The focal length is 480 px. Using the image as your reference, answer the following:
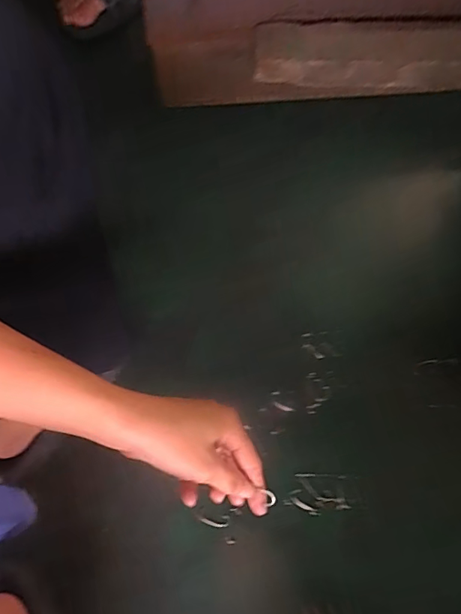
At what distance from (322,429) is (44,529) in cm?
37.7

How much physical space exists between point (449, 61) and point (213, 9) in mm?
359

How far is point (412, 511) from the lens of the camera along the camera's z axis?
59.4cm

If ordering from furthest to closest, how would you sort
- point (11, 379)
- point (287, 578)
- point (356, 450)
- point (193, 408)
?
point (356, 450), point (287, 578), point (193, 408), point (11, 379)

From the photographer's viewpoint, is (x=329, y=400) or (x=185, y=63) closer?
(x=329, y=400)

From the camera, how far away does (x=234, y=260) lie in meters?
0.70

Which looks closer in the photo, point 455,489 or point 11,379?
point 11,379

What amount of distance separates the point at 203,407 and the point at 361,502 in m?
0.38

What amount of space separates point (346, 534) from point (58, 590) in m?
0.36

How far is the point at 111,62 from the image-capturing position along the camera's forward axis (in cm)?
80.4

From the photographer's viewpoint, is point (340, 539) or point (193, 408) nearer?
point (193, 408)

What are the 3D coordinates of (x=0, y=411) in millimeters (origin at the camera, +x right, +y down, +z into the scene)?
(-149, 70, 293)

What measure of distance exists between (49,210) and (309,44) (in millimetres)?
623

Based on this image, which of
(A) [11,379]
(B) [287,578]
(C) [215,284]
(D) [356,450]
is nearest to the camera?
(A) [11,379]

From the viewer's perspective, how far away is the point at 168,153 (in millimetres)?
750

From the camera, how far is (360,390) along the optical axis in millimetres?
649

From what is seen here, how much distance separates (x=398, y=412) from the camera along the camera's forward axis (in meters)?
0.64

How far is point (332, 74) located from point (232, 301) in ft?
1.27

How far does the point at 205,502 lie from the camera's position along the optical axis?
57.2cm

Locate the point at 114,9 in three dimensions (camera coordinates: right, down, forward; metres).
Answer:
(-0.186, -0.452, 0.821)

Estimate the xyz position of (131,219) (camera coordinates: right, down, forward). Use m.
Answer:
(-0.140, -0.112, 0.683)

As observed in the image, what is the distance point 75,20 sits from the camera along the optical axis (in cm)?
80.0

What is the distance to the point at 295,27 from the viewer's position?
0.82 m
